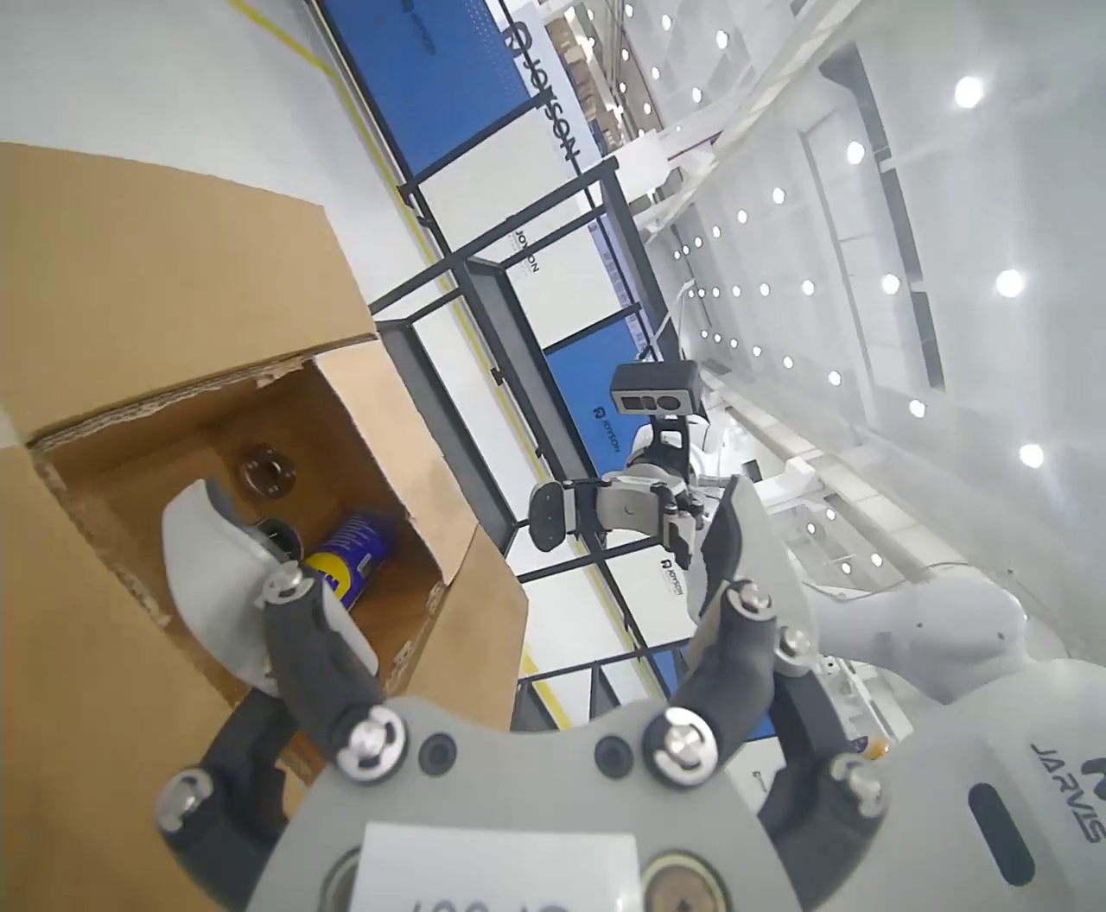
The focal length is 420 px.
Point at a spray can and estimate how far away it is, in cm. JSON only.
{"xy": [350, 558], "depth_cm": 40.4}
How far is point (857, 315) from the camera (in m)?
4.42
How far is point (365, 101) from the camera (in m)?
2.64
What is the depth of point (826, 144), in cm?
400.5
